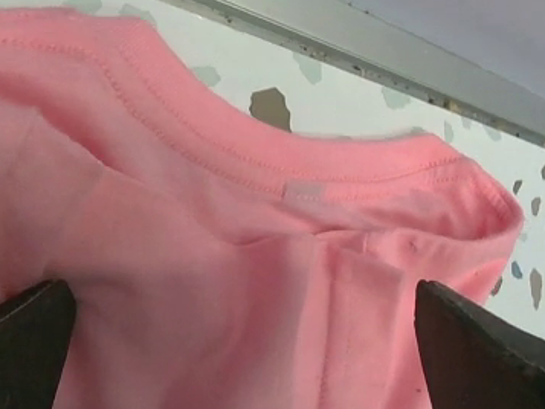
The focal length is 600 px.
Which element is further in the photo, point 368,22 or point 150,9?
point 368,22

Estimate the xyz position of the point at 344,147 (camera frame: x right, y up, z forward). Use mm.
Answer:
(25, 20, 207)

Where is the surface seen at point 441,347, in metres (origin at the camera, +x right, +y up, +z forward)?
(0.036, -0.030, 0.126)

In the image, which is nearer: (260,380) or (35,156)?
(35,156)

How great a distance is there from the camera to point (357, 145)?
8.33 inches

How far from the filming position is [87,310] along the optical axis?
5.77 inches

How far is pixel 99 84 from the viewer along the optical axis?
0.152 m

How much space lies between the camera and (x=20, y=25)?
0.141 metres

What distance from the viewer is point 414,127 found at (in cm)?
24.0

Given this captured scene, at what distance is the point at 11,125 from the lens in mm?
133

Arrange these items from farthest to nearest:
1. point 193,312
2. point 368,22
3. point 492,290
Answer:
1. point 492,290
2. point 368,22
3. point 193,312

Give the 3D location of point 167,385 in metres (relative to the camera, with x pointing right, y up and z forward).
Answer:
(-0.028, -0.047, 0.157)

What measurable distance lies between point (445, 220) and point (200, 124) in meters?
0.113

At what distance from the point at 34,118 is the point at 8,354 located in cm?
5.4

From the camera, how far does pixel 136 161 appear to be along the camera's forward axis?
0.157 meters

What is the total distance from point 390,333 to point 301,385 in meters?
0.041

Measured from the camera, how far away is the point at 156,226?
6.01 inches

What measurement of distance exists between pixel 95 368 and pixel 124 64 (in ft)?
0.257

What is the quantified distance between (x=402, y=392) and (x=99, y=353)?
119 mm

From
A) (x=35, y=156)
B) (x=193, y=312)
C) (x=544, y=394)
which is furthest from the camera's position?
(x=193, y=312)

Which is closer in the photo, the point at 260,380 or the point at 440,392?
the point at 440,392

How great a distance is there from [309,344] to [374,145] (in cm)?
7.8

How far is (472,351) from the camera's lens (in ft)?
0.355
